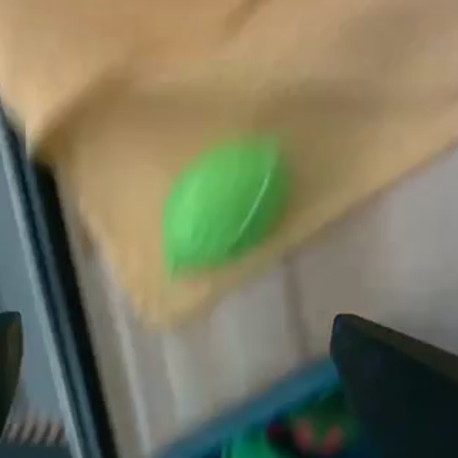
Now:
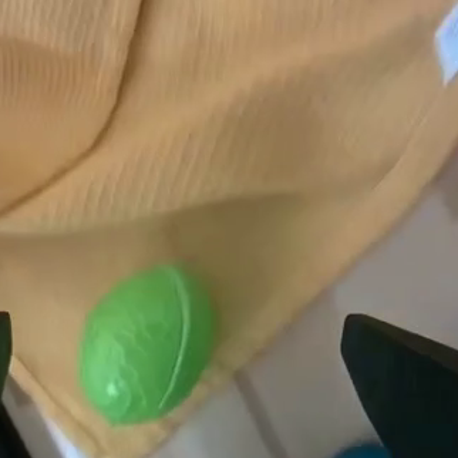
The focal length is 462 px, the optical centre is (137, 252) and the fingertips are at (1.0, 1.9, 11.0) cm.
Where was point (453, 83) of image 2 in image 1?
out of view
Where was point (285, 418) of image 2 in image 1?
[314, 301]
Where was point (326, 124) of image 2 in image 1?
[423, 45]
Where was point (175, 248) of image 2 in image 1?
[266, 134]
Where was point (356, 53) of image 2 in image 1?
out of view
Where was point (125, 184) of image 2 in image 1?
[250, 56]
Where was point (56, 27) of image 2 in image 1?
out of view
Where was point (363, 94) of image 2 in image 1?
out of view
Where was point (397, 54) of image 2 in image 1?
out of view
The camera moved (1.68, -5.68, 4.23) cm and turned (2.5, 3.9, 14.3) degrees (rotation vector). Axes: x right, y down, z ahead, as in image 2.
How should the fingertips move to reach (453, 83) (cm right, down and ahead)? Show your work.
Match in image 1: out of view, so can't triangulate
Depth by eye: about 13.6 cm
Right of the camera: about 9.4 cm
Down from the camera: about -5.1 cm
From the fingertips = (right, down, depth) - fingertips = (9.4, -5.1, 13.6) - (1.0, 1.9, 11.0) = (8.4, -7.0, 2.6) cm
Between the fingers? no
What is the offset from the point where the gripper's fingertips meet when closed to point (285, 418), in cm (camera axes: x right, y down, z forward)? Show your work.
Match in image 1: (314, 301)
Lens distortion: small
Without the rotation = (314, 301) rotated by (-2.5, -3.9, -14.3) degrees = (289, 279)
Disparity in y = 279 - 418 = -139 px
Pixels from centre = 279 - 252 = 27 px
Depth = (focal length * move down - pixels from centre * move ahead) / disparity = (462 * (-5.68) - 27 * 4.23) / (-139) = (-2624.16 - 114.21) / (-139) = -2738.37 / (-139) = 19.7 cm
Right of the camera = (x - centre x) * depth / focal length = (285 - 137) * 19.7 / 462 = 6.3 cm
Down from the camera = (y - centre y) * depth / focal length = (418 - 252) * 19.7 / 462 = 7.1 cm
From the fingertips = (right, down, depth) - fingertips = (6.3, 7.1, 19.7) - (1.0, 1.9, 11.0) = (5.3, 5.2, 8.7) cm
Between the fingers? no
